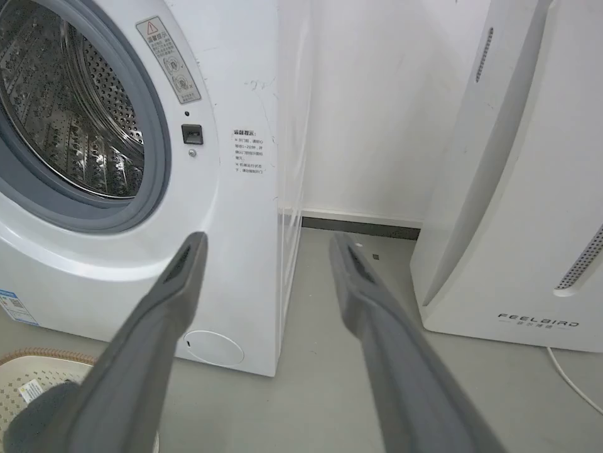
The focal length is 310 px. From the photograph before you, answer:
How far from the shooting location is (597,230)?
19.54 inches

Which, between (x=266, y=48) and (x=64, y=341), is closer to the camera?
(x=266, y=48)

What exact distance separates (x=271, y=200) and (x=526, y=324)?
1.986 ft

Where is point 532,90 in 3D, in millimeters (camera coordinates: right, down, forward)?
(290, -172, 413)

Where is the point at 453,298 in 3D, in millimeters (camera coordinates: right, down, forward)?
(290, 139, 630)

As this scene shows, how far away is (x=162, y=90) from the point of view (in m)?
0.30

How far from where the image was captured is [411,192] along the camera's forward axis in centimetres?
89.4

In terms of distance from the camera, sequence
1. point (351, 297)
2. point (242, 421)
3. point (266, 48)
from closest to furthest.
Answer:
point (351, 297), point (266, 48), point (242, 421)

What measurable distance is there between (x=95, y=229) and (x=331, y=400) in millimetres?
510

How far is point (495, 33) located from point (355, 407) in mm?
658

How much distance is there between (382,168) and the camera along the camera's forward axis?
86.5 centimetres

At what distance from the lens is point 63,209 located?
1.455 ft

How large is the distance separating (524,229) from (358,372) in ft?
1.27

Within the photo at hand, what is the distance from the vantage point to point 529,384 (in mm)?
639

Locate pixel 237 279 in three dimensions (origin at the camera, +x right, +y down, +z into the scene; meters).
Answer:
(-0.089, 0.075, 0.426)

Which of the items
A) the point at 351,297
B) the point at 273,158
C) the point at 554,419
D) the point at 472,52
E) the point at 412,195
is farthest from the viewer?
the point at 412,195

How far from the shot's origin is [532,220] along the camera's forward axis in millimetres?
499

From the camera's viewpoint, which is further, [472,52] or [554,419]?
[472,52]

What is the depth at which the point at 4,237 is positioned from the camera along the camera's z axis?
0.45 metres

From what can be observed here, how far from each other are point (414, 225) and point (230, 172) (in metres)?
0.74

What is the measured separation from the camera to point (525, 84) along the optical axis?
1.408 feet

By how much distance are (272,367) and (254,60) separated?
19.56 inches

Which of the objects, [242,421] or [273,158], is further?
[242,421]
